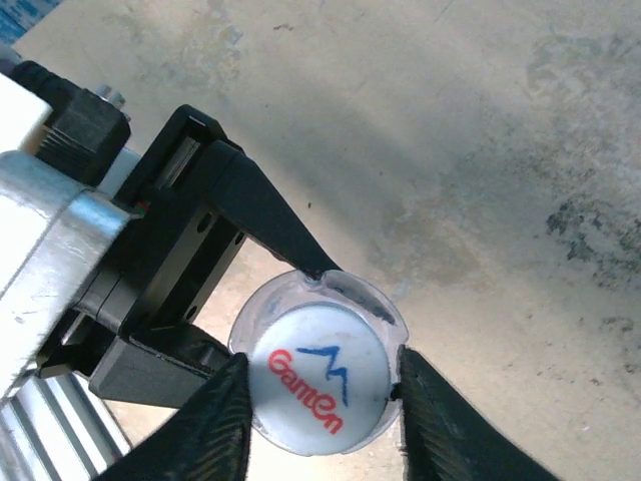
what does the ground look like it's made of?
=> it looks like worn, stained concrete.
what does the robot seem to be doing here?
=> gripping a round-topped container
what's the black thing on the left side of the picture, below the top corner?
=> a black robot gripper
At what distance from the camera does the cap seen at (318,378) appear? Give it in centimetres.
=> It's 8.5 cm away.
